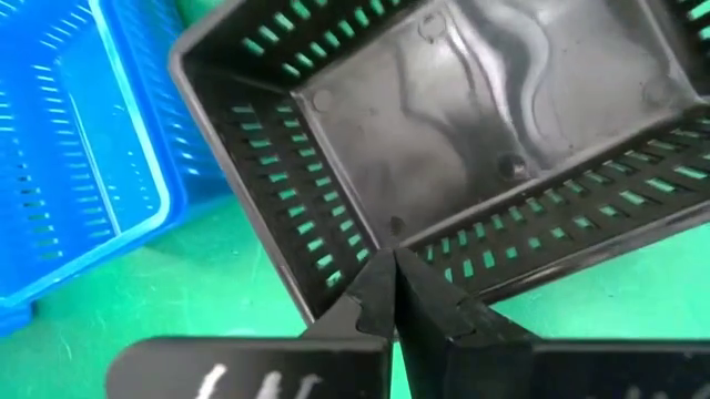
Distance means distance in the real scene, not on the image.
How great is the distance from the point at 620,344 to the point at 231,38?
12.5 centimetres

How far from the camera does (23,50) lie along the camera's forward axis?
7.82 inches

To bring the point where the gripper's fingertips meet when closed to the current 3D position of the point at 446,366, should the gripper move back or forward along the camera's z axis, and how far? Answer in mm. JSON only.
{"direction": "back", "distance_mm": 49}

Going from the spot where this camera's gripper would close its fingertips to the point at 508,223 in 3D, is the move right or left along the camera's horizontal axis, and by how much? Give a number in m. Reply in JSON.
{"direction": "right", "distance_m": 0.044}

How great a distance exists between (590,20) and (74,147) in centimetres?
26.2

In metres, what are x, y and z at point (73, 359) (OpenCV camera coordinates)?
(-0.192, 0.107, 0.242)

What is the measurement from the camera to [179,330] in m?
0.209

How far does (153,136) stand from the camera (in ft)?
0.414

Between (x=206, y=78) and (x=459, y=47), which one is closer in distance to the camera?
(x=206, y=78)

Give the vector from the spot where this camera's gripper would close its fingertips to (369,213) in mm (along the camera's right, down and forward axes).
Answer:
(-4, -13, 51)

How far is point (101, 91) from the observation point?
0.212m

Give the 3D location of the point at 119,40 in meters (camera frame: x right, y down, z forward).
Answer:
(-0.087, -0.059, 0.130)

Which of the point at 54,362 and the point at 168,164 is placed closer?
the point at 168,164

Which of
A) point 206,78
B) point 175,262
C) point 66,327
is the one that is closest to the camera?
point 206,78

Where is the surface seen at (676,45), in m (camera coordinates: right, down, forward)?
(0.108, -0.053, 0.120)

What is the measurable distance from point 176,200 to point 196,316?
0.107m

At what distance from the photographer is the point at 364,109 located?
0.158 m

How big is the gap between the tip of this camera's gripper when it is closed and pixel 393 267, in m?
0.019

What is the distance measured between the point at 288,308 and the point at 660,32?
0.619 ft

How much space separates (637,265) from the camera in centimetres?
13.1

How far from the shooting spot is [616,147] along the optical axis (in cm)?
12.7

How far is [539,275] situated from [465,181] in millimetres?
59

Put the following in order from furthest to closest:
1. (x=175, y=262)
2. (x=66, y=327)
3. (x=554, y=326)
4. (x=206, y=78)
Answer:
(x=66, y=327), (x=175, y=262), (x=554, y=326), (x=206, y=78)

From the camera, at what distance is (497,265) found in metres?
0.108

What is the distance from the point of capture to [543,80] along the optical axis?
13.5 cm

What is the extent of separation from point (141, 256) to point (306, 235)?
146mm

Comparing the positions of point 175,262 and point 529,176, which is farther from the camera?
point 175,262
